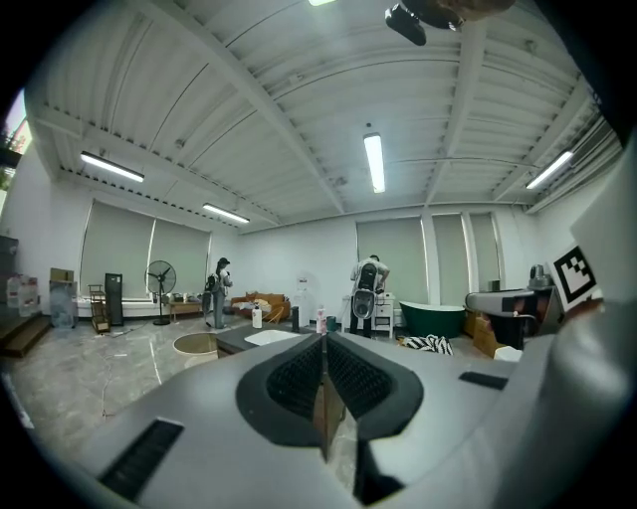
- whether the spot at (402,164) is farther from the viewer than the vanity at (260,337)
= yes
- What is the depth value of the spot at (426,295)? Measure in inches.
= 110.2
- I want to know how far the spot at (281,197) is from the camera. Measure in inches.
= 119.7
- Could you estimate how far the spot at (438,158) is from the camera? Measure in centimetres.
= 147.0
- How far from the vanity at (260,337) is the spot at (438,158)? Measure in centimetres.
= 275.5
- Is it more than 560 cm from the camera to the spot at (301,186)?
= no
